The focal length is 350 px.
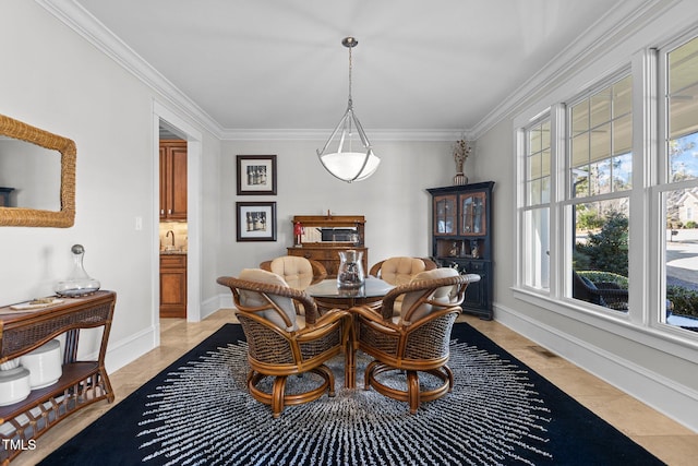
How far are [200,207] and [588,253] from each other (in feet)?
14.6

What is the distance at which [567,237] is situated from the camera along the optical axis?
337cm

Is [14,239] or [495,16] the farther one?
[495,16]

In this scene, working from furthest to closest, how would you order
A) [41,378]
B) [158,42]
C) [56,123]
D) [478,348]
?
[478,348]
[158,42]
[56,123]
[41,378]

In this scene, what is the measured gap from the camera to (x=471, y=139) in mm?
5426

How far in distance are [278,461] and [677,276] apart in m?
2.72

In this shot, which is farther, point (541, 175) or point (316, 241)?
point (316, 241)

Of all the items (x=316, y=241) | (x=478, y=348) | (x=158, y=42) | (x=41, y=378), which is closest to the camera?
(x=41, y=378)

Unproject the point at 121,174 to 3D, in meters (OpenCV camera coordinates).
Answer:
(-2.01, -0.52, 3.07)

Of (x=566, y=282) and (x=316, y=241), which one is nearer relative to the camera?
(x=566, y=282)

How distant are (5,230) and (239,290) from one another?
1.38 metres

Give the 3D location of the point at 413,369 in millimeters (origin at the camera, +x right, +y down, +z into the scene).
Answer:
(412, 866, 2207)

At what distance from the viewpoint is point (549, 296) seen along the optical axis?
354 centimetres

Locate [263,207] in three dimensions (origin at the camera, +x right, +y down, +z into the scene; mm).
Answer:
(-1334, -391, 5414)

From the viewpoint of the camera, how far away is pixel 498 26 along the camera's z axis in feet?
8.87

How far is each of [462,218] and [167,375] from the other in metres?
4.02

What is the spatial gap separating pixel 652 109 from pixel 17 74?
13.5ft

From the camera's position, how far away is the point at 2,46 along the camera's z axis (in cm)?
202

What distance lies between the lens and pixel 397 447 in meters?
1.85

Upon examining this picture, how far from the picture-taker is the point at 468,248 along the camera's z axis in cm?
521

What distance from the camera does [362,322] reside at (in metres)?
2.43

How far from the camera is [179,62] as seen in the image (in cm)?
327

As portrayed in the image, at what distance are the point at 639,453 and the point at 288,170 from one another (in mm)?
4866
